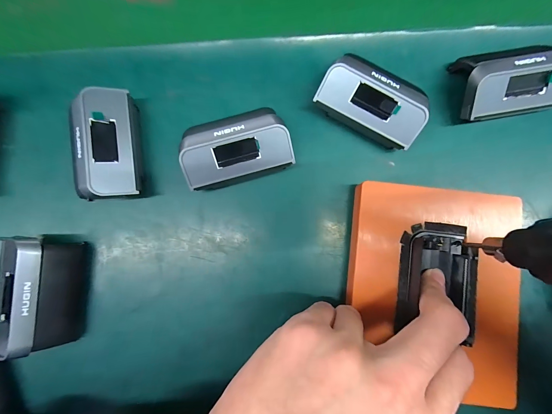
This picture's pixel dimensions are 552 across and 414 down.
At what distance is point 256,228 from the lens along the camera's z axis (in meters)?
0.19

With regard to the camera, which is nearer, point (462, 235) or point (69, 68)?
point (462, 235)

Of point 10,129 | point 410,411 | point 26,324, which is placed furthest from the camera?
point 10,129

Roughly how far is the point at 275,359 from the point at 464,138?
21.0 cm

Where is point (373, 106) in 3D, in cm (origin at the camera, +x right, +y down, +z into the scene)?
(6.7, -6.9, 17.5)

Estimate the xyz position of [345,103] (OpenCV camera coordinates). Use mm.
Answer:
(48, -72, 177)

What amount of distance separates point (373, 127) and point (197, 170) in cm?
12.5

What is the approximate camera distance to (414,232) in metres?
0.17

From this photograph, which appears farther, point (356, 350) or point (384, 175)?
point (384, 175)

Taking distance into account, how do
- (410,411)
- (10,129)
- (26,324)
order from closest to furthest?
1. (410,411)
2. (26,324)
3. (10,129)

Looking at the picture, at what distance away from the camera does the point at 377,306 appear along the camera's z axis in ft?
0.55

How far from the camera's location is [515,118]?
20.0 cm

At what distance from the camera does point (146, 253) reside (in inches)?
7.36

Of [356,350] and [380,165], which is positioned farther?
[380,165]

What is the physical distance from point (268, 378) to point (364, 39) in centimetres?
23.0

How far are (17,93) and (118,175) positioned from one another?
0.377 feet

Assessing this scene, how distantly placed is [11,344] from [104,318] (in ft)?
0.15

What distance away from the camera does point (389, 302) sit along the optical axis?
0.17 m

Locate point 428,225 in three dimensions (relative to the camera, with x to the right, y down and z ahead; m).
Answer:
(0.104, 0.012, 0.173)

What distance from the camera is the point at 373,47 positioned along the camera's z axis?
19.3 centimetres

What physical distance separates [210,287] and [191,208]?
5.9 cm

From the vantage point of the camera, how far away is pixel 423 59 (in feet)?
0.64

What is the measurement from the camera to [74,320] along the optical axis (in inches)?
7.03
